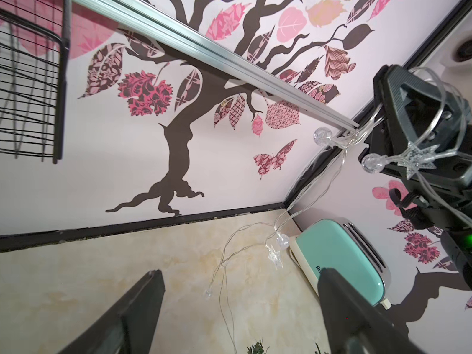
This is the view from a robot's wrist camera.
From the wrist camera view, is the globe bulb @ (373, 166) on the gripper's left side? no
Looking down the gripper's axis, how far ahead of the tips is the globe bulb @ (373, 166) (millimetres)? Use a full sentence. The approach-axis offset between the TCP and the globe bulb @ (373, 166) is 107mm.
